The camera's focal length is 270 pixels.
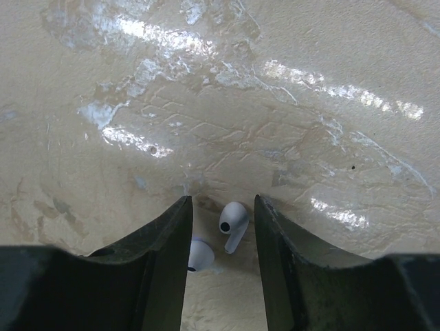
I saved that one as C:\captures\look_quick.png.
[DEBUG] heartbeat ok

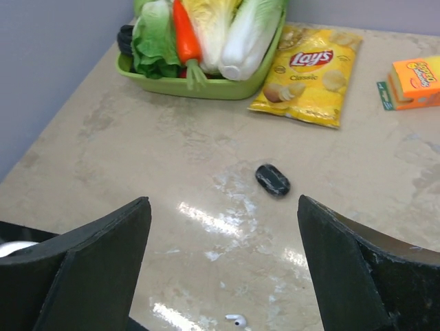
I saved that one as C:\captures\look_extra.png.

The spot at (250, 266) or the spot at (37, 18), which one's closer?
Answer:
the spot at (250, 266)
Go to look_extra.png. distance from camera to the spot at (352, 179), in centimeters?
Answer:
44.0 centimeters
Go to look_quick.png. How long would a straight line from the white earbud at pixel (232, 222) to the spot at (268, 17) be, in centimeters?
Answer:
10.6 centimeters
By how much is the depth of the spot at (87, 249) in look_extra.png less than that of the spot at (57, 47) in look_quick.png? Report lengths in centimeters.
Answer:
7.5 centimeters
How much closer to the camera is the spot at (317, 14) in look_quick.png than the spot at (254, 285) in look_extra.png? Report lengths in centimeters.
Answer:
27.6 centimeters
